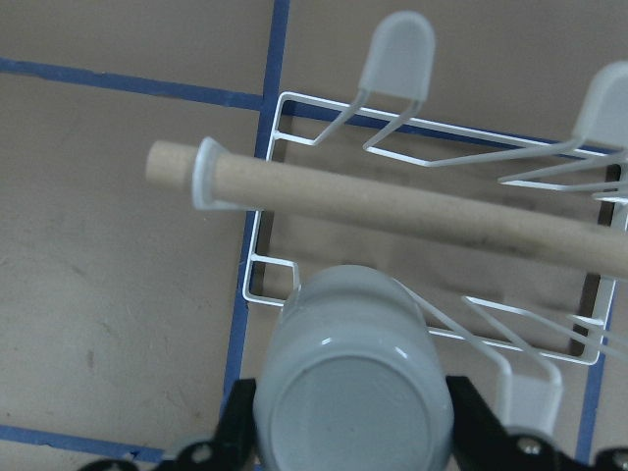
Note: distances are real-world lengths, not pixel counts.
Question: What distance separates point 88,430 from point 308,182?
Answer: Roughly 27.2 centimeters

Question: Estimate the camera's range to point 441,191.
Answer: Roughly 29.1 centimeters

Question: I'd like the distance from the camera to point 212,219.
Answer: Roughly 29.3 centimeters

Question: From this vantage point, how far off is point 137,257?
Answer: Roughly 29.4 centimeters

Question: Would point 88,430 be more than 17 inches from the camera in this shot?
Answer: No

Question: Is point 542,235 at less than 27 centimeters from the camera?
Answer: Yes

